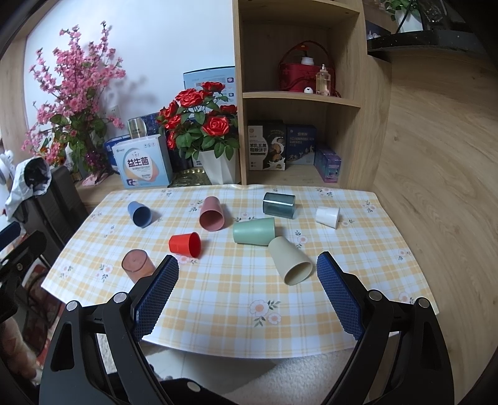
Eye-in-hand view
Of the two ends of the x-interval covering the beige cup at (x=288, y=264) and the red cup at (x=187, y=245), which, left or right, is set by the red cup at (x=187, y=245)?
Left.
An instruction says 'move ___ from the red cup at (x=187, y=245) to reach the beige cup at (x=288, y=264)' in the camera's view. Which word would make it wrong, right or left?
Left.
